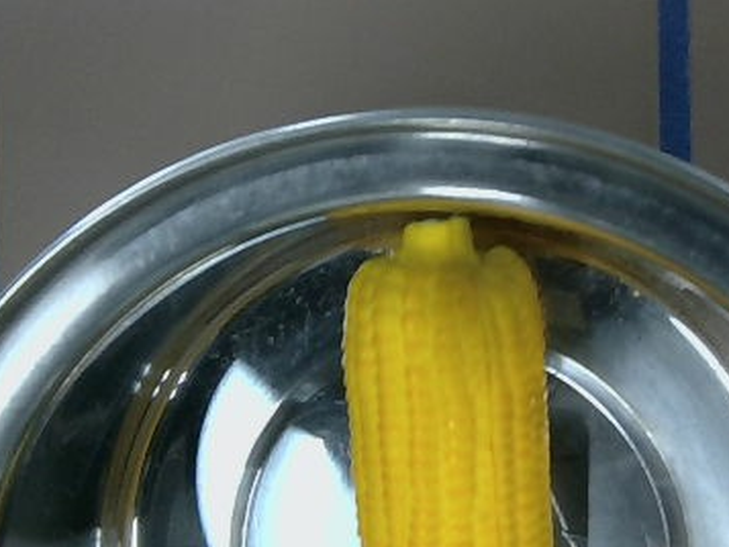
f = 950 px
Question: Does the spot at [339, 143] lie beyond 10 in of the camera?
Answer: No.

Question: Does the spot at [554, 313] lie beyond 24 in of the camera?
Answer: No.

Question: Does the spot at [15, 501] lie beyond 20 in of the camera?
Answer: No.

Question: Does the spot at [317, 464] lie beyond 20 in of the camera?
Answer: No.

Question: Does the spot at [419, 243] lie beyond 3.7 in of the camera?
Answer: Yes.

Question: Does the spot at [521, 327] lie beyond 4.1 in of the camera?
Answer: Yes.

